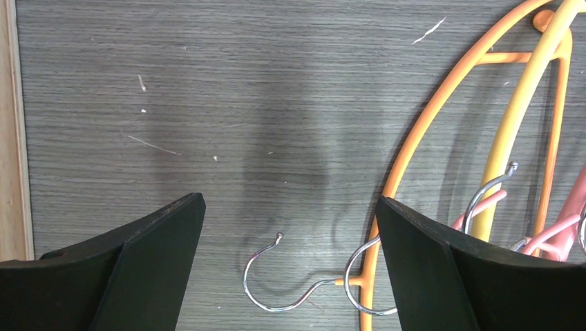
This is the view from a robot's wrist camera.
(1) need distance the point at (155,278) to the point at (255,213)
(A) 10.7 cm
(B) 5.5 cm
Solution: A
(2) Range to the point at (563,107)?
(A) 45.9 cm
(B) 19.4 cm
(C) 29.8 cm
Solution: B
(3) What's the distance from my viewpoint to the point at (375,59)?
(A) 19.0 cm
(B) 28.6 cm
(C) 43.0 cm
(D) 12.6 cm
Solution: A
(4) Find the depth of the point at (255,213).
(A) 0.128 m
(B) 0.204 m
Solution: B
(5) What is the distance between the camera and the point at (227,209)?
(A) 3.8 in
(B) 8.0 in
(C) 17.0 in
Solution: B
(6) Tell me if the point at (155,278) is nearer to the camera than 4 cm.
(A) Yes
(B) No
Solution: B
